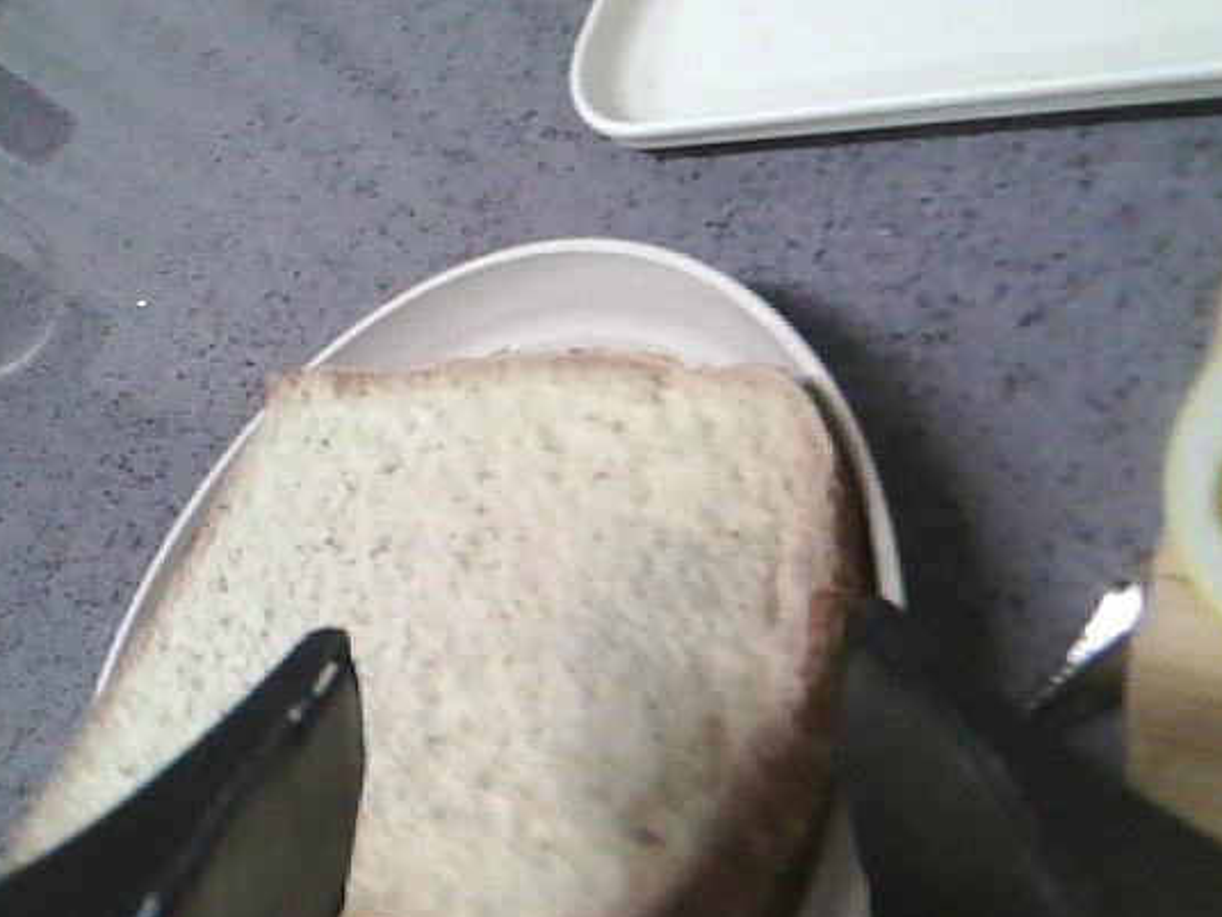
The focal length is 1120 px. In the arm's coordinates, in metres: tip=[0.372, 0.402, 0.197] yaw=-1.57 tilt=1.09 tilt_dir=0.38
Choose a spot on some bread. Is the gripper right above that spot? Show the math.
Bread: pixel (571, 555)
Where the gripper would land: (793, 784)
Error right in the picture ~ -0.031 m
Error up in the picture ~ 0.039 m
Picture right, in the arm's axes = (cos(yaw), sin(yaw)) = (cos(-1.57), sin(-1.57)) = (0.001, -1.000)
Picture up, in the arm's axes = (-sin(yaw), cos(yaw)) = (1.000, 0.001)
Move = error right * picture right + error up * picture up = -0.031 * (0.001, -1.000) + 0.039 * (1.000, 0.001) = (0.039, 0.031) m
Target = tip + move = (0.372, 0.402) + (0.039, 0.031) = (0.411, 0.433) m
Length of the move = sqrt(0.039**2 + 0.031**2) = 0.050 m
Lined up (within 0.02 m)? 0.050 >= 0.02, so no
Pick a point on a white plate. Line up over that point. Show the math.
White plate: pixel (564, 293)
Where the gripper would land: (793, 784)
Error right in the picture ~ -0.049 m
Error up in the picture ~ 0.115 m
Picture right, in the arm's axes = (cos(yaw), sin(yaw)) = (cos(-1.57), sin(-1.57)) = (0.001, -1.000)
Picture up, in the arm's axes = (-sin(yaw), cos(yaw)) = (1.000, 0.001)
Move = error right * picture right + error up * picture up = -0.049 * (0.001, -1.000) + 0.115 * (1.000, 0.001) = (0.115, 0.049) m
Target = tip + move = (0.372, 0.402) + (0.115, 0.049) = (0.487, 0.451) m
Length of the move = sqrt(0.115**2 + 0.049**2) = 0.125 m
Lined up already (within 0.02 m)? 0.125 >= 0.02, so no
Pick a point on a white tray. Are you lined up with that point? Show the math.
White tray: pixel (771, 1)
Where the gripper would land: (793, 784)
Error right in the picture ~ 0.001 m
Error up in the picture ~ 0.193 m
Picture right, in the arm's axes = (cos(yaw), sin(yaw)) = (cos(-1.57), sin(-1.57)) = (0.001, -1.000)
Picture up, in the arm's axes = (-sin(yaw), cos(yaw)) = (1.000, 0.001)
Move = error right * picture right + error up * picture up = 0.001 * (0.001, -1.000) + 0.193 * (1.000, 0.001) = (0.193, -0.001) m
Target = tip + move = (0.372, 0.402) + (0.193, -0.001) = (0.565, 0.401) m
Length of the move = sqrt(0.193**2 + (-0.001)**2) = 0.193 m
Lined up (within 0.02 m)? 0.193 >= 0.02, so no
